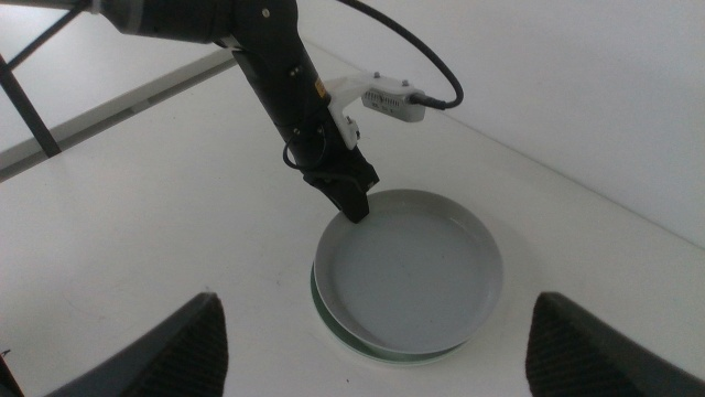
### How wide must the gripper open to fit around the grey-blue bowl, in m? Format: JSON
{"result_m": 0.197}

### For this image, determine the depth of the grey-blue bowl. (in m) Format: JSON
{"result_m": 0.542}

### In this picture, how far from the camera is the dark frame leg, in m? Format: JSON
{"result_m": 0.631}

